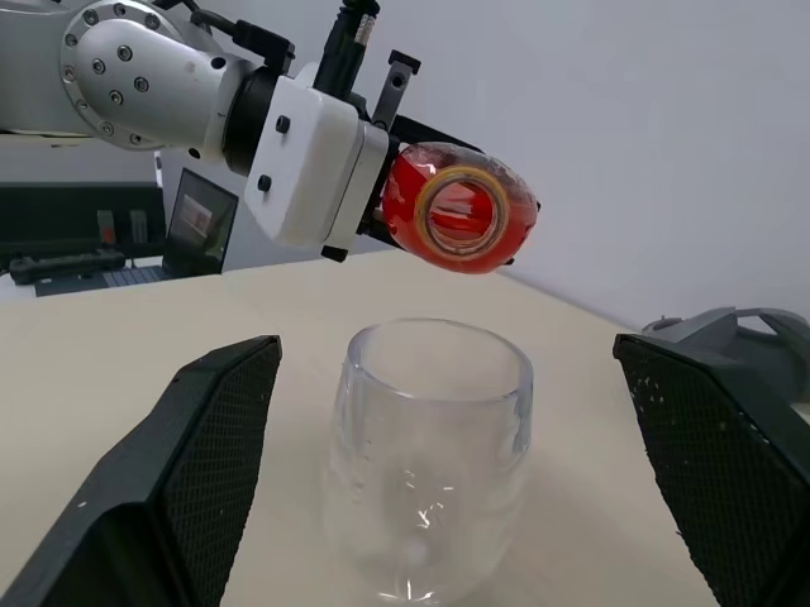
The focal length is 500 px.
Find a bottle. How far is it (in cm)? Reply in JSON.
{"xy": [460, 209], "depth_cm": 17.7}
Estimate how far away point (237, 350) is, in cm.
8.7
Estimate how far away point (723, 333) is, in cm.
51.2
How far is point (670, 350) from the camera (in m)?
0.084
